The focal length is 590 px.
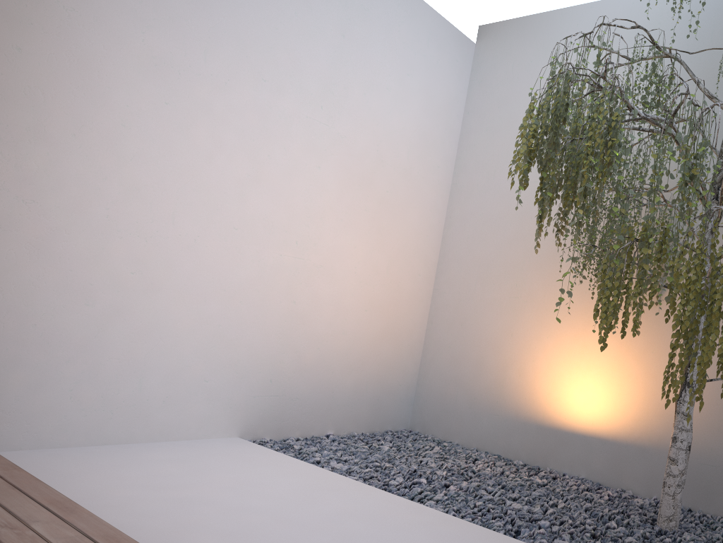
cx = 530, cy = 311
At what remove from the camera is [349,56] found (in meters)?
3.92

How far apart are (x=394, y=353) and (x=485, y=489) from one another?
5.42 ft

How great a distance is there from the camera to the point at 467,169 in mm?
4825

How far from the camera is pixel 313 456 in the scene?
3.47 meters

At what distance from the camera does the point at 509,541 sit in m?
2.42

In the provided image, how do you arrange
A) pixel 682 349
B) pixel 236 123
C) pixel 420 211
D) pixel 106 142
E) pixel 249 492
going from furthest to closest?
pixel 420 211
pixel 236 123
pixel 106 142
pixel 249 492
pixel 682 349

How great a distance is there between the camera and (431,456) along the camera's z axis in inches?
155

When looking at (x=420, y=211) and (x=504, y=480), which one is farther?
(x=420, y=211)

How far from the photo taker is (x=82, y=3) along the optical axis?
269cm

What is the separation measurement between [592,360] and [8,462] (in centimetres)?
298

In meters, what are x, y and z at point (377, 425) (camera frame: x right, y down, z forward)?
(-1.13, 0.86, 4.50)

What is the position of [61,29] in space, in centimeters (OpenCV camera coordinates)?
(-209, -125, 263)

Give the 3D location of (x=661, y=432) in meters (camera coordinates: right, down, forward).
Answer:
(0.84, 0.75, 3.70)

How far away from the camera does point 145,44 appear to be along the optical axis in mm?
2916

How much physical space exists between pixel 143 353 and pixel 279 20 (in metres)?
2.03

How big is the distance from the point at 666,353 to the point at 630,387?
33cm

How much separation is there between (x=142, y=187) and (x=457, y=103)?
255 centimetres

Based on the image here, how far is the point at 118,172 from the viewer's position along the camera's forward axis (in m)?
2.88

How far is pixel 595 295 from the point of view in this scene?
407cm

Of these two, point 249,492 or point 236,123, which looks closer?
point 249,492

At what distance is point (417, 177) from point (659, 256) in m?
2.69

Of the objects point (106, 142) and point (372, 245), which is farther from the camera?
point (372, 245)

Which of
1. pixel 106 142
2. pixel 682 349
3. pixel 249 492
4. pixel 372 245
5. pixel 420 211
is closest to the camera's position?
pixel 682 349
